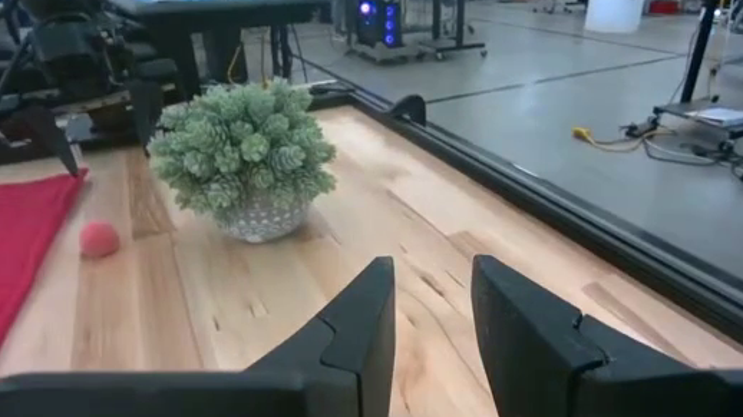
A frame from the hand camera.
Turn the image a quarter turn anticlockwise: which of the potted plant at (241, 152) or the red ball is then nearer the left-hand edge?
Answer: the potted plant
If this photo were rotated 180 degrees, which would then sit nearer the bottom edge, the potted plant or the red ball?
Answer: the potted plant
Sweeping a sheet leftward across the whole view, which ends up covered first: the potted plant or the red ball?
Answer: the potted plant
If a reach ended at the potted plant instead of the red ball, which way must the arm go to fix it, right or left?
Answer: left
